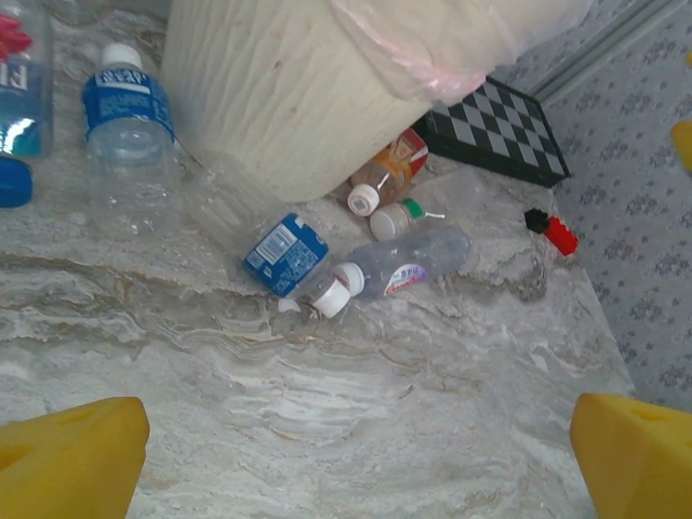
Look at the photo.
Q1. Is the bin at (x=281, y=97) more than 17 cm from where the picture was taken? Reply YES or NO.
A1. YES

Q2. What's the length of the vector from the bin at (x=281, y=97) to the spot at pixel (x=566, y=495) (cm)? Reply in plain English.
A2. Straight-line distance, the bin at (x=281, y=97) to the spot at pixel (x=566, y=495): 52 cm.

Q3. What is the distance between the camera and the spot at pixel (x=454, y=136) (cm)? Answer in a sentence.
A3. The spot at pixel (x=454, y=136) is at a depth of 59 cm.

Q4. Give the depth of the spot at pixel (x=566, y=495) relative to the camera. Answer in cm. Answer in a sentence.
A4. The estimated depth of the spot at pixel (x=566, y=495) from the camera is 48 cm.

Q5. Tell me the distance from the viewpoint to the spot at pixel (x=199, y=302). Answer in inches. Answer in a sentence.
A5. The camera sees the spot at pixel (x=199, y=302) at a depth of 14 in.

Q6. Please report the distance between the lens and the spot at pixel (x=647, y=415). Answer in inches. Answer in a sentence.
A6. The z-distance from the camera to the spot at pixel (x=647, y=415) is 3 in.

